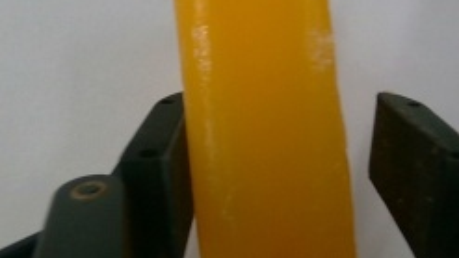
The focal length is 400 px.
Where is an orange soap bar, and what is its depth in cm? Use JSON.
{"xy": [261, 97], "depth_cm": 7.3}
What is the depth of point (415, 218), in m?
0.085
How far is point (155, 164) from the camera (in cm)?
7.4
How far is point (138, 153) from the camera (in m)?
0.077
